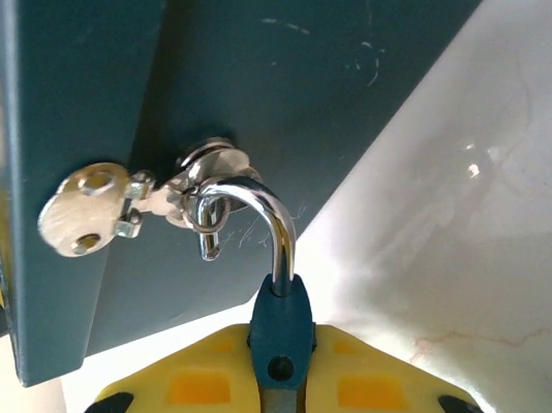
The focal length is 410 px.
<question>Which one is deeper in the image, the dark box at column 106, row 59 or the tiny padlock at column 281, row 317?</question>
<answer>the tiny padlock</answer>
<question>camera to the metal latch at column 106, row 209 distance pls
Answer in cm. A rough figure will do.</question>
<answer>roughly 7 cm</answer>
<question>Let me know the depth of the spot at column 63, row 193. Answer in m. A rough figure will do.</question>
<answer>roughly 0.06 m</answer>
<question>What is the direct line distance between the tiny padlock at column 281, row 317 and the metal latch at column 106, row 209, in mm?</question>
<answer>roughly 37 mm</answer>
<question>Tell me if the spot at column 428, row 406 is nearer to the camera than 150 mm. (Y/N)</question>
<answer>Y</answer>
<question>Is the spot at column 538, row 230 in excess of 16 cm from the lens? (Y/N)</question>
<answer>N</answer>
